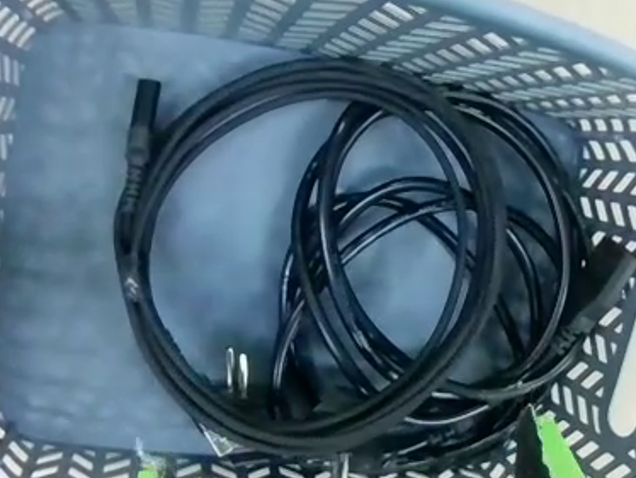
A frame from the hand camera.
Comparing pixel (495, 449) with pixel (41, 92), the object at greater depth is pixel (495, 449).
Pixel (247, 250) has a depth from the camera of 11.2 in.
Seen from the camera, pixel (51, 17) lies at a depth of 9.3 in.
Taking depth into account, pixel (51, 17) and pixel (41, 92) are 1.3 in apart.
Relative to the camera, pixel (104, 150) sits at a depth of 10.2 in.
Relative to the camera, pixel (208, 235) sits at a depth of 11.0 in.
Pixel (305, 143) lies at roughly 11.1 in from the camera.
